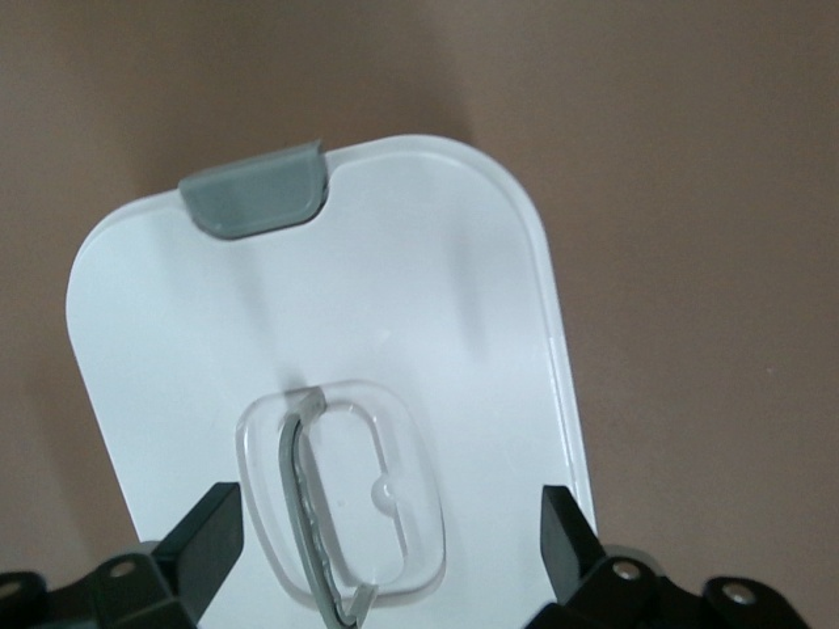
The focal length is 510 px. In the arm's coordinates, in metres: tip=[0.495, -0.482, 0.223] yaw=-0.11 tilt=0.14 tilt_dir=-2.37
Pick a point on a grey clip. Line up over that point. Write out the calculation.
Grey clip: pixel (275, 190)
Spot straight below the gripper: (415, 422)
Gap right in the image ≈ -0.055 m
Gap up in the image ≈ 0.107 m
Image right, in the arm's axes = (cos(yaw), sin(yaw)) = (cos(-0.11), sin(-0.11)) = (0.994, -0.110)
Image up, in the arm's axes = (-sin(yaw), cos(yaw)) = (0.110, 0.994)
Move = gap right · image right + gap up · image up = -0.055 · (0.994, -0.110) + 0.107 · (0.110, 0.994) = (-0.043, 0.112) m
New position = tip + move = (0.495, -0.482) + (-0.043, 0.112) = (0.452, -0.370) m
Length of the move = √((-0.043)² + 0.112²) = 0.120 m
Already lined up (within 0.02 m)? 0.120 ≥ 0.02, so no
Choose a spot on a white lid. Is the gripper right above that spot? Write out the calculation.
White lid: pixel (414, 291)
Spot straight below the gripper: (415, 422)
Gap right in the image ≈ 0.001 m
Gap up in the image ≈ 0.063 m
Image right, in the arm's axes = (cos(yaw), sin(yaw)) = (cos(-0.11), sin(-0.11)) = (0.994, -0.110)
Image up, in the arm's axes = (-sin(yaw), cos(yaw)) = (0.110, 0.994)
Move = gap right · image right + gap up · image up = 0.001 · (0.994, -0.110) + 0.063 · (0.110, 0.994) = (0.008, 0.063) m
New position = tip + move = (0.495, -0.482) + (0.008, 0.063) = (0.503, -0.419) m
Length of the move = √(0.008² + 0.063²) = 0.064 m
Lined up (within 0.02 m)? 0.064 ≥ 0.02, so no
